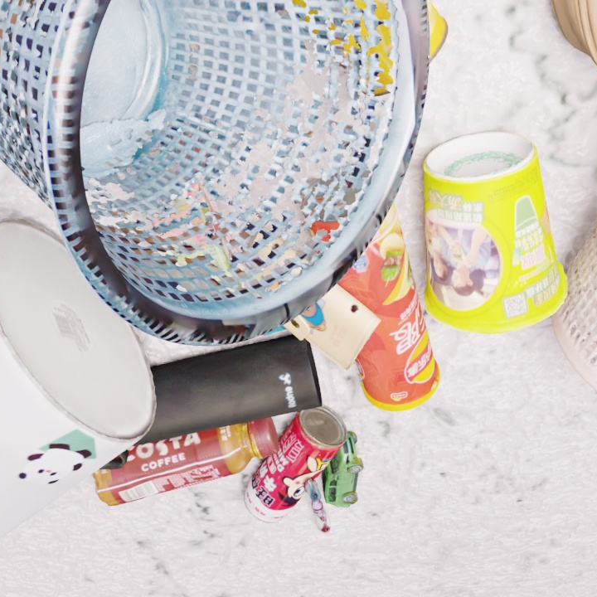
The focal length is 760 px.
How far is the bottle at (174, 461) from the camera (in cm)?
73.2
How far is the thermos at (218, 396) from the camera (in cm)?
68.2
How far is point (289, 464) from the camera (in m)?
0.74
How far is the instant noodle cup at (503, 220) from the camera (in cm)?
57.3
